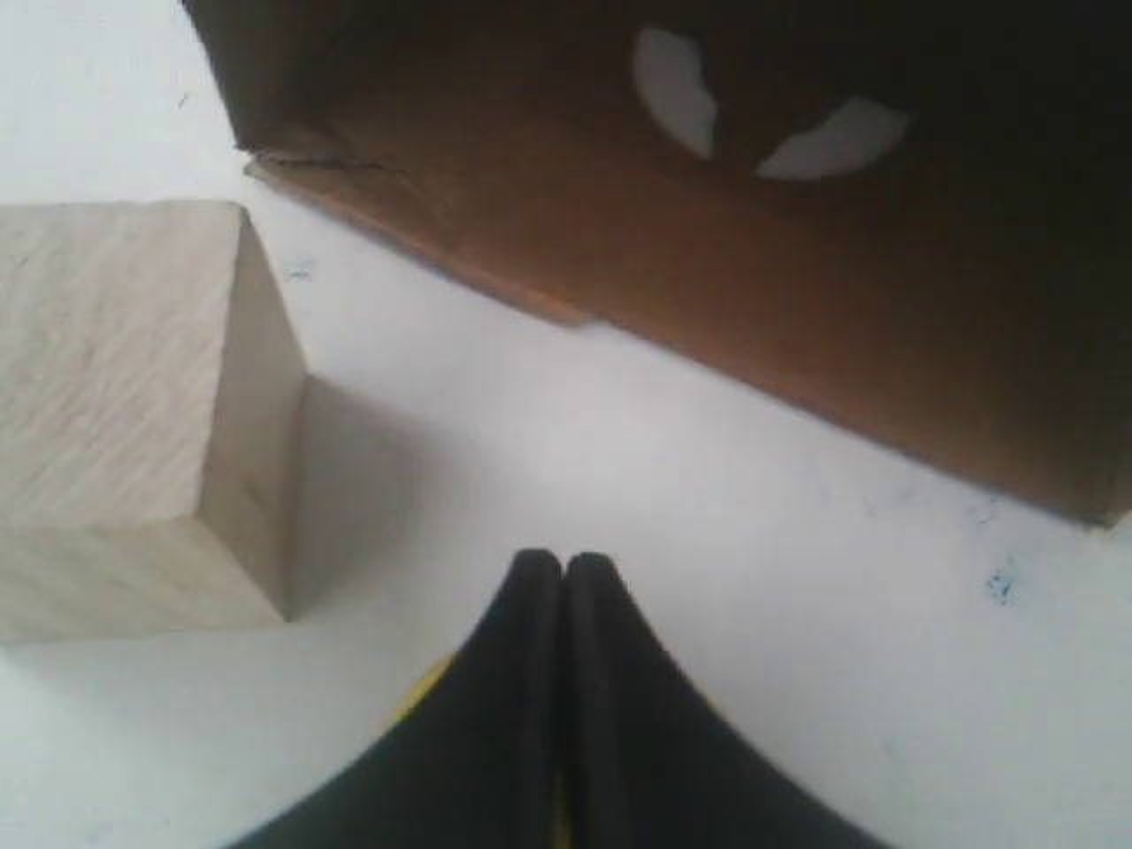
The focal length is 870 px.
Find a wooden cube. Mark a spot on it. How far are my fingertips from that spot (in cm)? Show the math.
Where the fingertips would meet: pixel (559, 620), depth ≈ 12.0 cm
Wooden cube: pixel (122, 407), depth ≈ 13.7 cm
Forward = object depth − fingertip depth = 13.7 − 12.0 = 1.7 cm
Right of the fingertips ≈ -6.8 cm
Down from the fingertips ≈ -2.9 cm
Distance = √(forward² + right² + down²) = √(1.7² + (-6.8)² + (-2.9)²) = 7.6 cm
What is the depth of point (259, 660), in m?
0.177
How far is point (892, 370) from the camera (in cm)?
21.8
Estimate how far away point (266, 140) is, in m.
0.235
